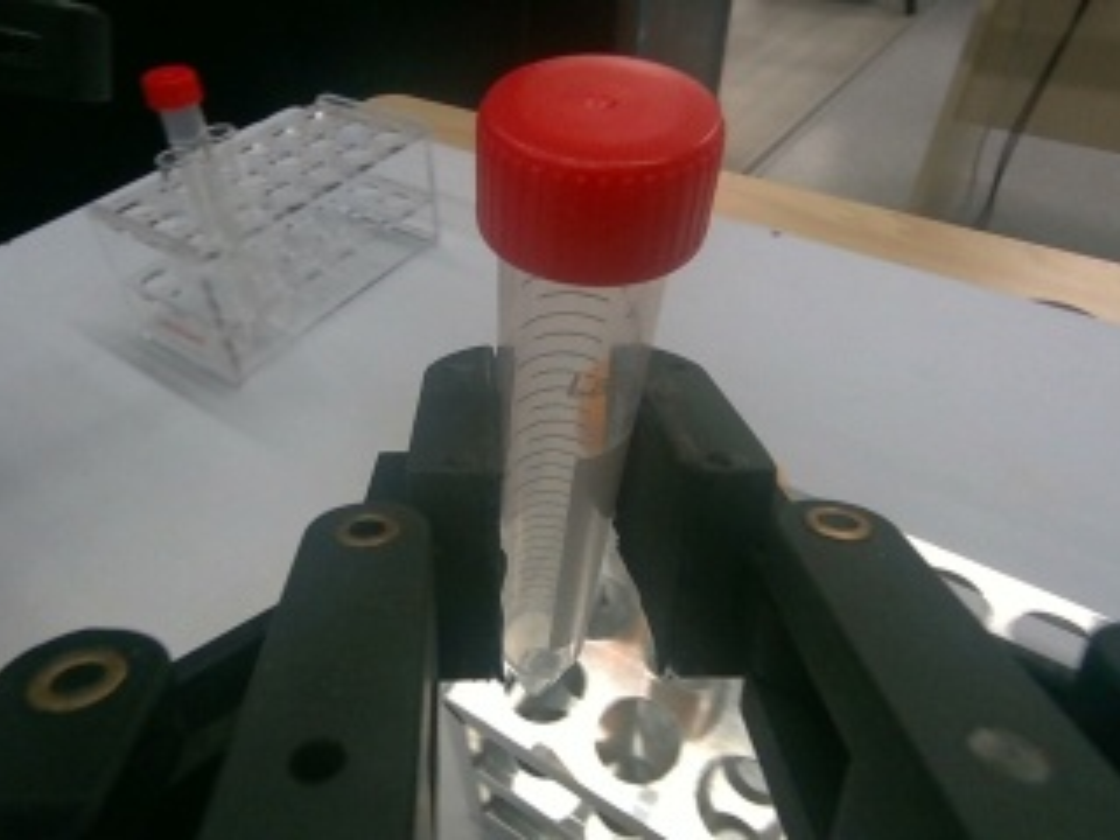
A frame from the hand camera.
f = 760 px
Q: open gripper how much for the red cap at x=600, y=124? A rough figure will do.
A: 20 mm
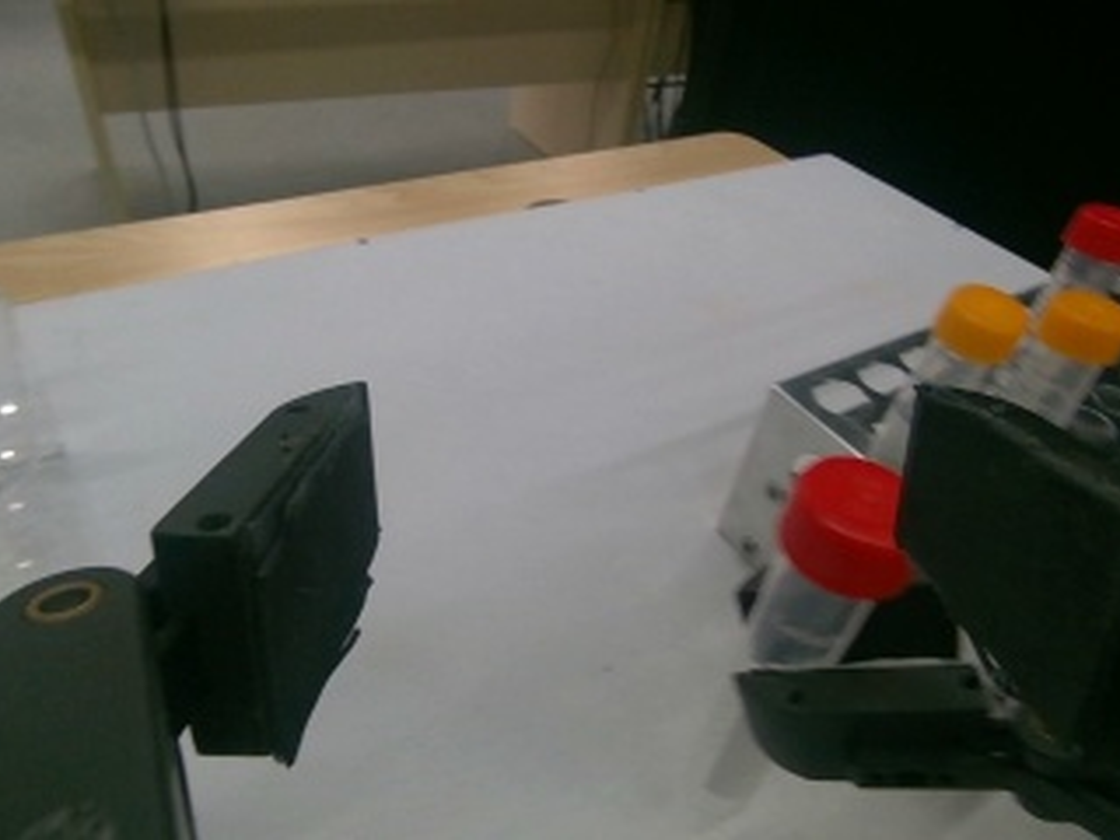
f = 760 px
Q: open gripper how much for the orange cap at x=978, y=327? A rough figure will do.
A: 20 mm
